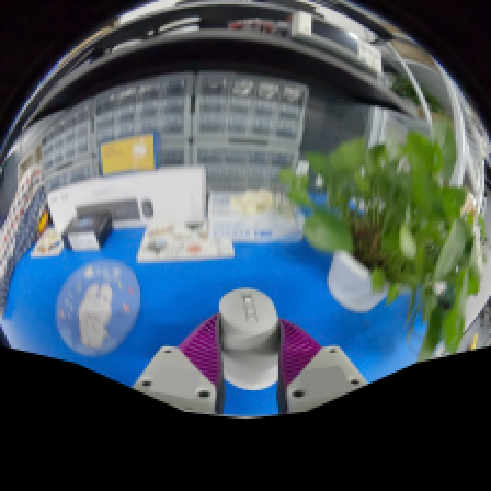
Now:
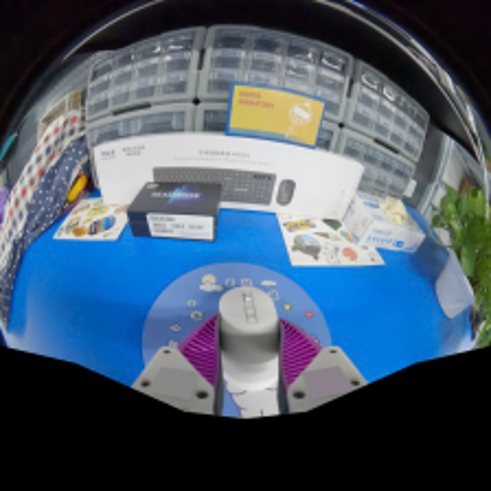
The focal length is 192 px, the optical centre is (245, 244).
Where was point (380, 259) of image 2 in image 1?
[230, 250]
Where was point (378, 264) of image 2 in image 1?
[225, 254]
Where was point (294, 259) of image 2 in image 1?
[141, 258]
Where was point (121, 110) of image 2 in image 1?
[60, 167]
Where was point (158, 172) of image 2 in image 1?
[78, 208]
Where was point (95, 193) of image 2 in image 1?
[52, 225]
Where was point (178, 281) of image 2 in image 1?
[77, 272]
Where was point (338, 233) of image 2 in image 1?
[193, 232]
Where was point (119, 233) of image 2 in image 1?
[60, 251]
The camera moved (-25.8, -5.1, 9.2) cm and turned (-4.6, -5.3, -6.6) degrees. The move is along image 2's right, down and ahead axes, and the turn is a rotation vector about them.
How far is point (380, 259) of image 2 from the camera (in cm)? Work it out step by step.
In image 1: (230, 250)
Lens distortion: too large to triangulate
Depth ≈ 31.0 cm
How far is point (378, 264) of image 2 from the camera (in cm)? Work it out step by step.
In image 1: (225, 254)
Lens distortion: too large to triangulate
Depth ≈ 30.1 cm
